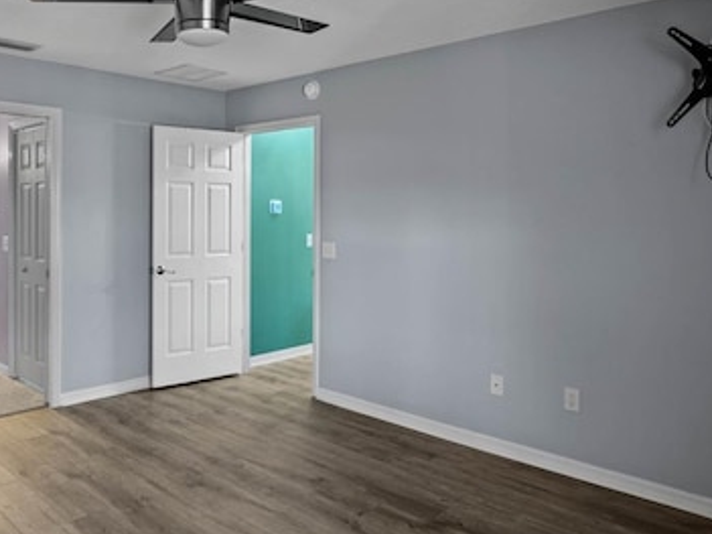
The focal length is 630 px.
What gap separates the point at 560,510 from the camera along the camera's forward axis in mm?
3448

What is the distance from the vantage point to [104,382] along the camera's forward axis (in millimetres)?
4799

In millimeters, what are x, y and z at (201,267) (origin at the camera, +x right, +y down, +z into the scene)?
(-1345, -3, 5303)

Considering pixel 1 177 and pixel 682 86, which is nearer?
pixel 682 86

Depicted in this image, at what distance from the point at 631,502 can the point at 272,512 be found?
6.15 feet

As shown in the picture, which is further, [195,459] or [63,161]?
[63,161]

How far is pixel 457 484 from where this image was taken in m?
3.68

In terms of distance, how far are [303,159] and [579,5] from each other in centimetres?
326

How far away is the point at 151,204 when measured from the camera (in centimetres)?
502

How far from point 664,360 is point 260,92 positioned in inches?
141

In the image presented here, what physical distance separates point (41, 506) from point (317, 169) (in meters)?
3.07

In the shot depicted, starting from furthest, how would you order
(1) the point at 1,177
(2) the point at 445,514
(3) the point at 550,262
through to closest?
(1) the point at 1,177 → (3) the point at 550,262 → (2) the point at 445,514

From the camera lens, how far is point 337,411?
484 cm

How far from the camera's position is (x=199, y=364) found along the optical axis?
5.33 metres

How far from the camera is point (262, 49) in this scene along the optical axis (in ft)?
13.7

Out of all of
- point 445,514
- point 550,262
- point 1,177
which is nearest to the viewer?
point 445,514

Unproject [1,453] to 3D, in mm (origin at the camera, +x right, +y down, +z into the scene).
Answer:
(-2162, 1140, 3586)

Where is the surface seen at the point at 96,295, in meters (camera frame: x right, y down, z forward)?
(-2.05, 0.22, 4.72)

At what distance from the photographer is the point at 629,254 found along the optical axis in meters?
3.68

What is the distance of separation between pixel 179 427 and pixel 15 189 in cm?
261

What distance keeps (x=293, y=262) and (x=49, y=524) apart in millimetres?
3759

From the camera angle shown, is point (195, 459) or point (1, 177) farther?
point (1, 177)

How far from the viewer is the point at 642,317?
3661 millimetres
